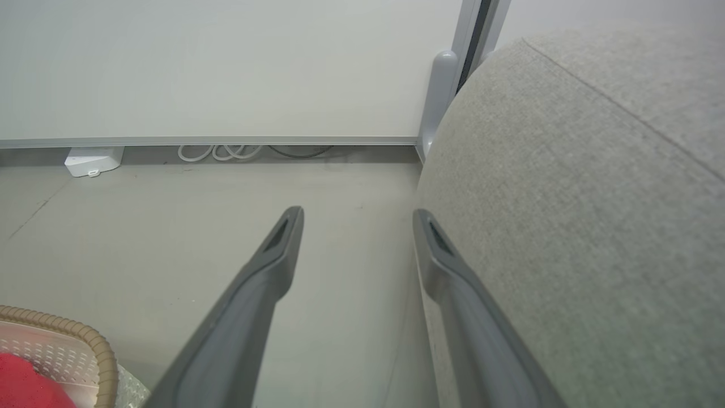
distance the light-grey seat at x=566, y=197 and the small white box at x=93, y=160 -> About 76.4 centimetres.
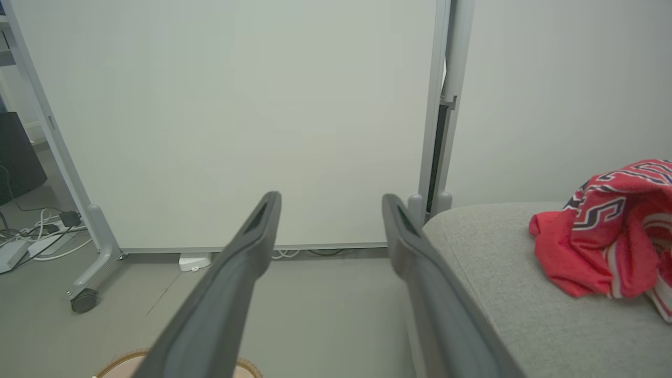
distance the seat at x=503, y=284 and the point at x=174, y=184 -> About 77.1 centimetres.
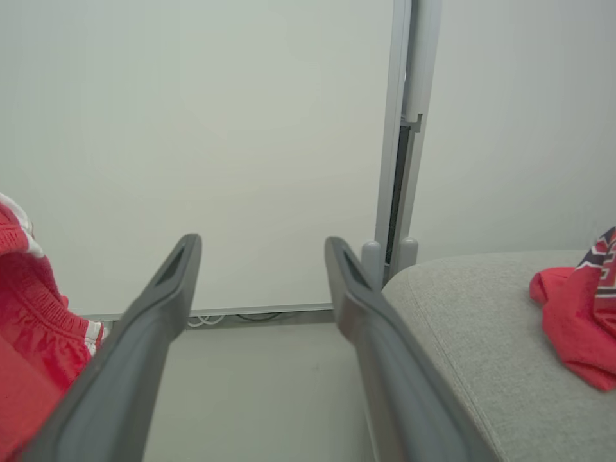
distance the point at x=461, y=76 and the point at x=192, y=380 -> About 79.4 centimetres.
